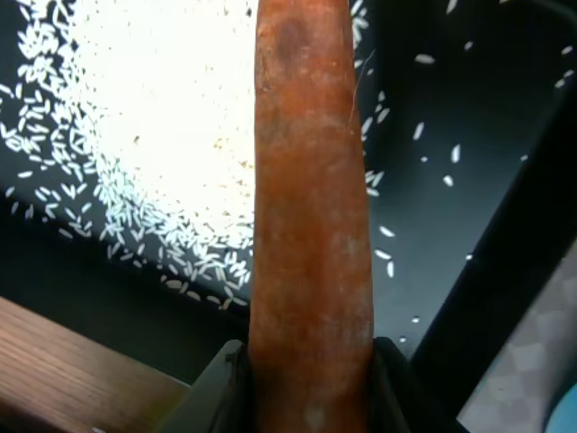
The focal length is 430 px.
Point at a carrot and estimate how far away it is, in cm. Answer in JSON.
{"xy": [314, 307], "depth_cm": 8.1}
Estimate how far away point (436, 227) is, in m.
0.172
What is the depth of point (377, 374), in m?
0.074
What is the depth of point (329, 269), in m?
0.083
